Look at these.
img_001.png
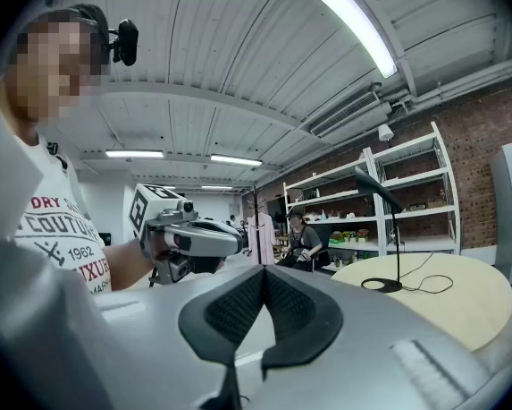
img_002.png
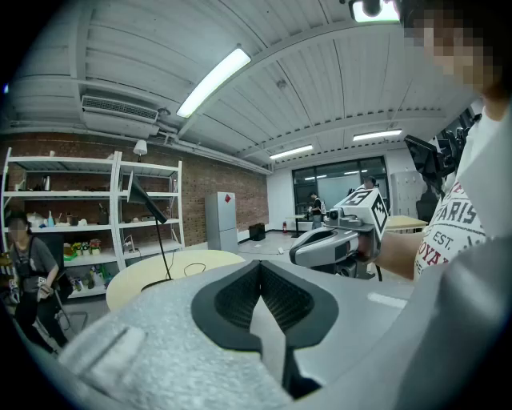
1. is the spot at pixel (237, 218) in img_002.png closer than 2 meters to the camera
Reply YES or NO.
NO
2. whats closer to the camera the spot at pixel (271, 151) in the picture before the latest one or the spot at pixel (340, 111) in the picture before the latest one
spot at pixel (340, 111) in the picture before the latest one
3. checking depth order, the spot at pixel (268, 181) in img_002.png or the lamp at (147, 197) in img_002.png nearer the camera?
lamp at (147, 197) in img_002.png
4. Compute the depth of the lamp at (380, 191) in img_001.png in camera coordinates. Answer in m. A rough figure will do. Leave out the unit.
0.5
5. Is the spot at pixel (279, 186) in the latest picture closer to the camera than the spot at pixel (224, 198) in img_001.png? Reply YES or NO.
YES
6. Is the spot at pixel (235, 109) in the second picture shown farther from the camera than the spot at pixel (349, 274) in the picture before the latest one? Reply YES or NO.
YES
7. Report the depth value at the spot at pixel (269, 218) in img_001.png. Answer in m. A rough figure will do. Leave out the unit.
2.2
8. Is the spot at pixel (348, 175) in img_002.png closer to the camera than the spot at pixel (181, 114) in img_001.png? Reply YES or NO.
NO
